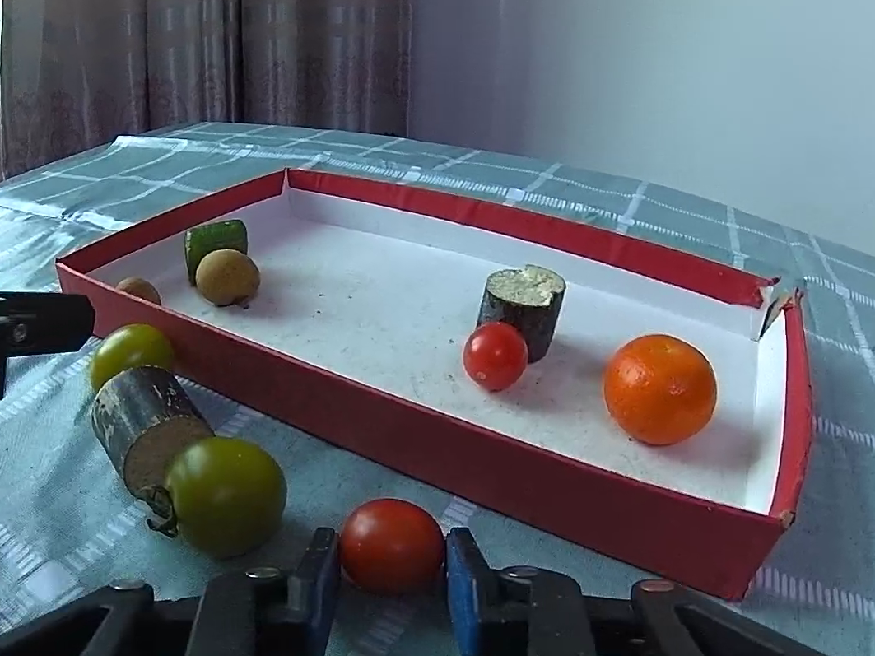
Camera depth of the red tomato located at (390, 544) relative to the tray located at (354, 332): closer.
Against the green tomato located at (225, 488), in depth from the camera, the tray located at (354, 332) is farther.
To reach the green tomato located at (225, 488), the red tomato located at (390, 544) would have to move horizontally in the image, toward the left.
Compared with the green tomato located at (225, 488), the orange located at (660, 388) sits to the right in the photo.
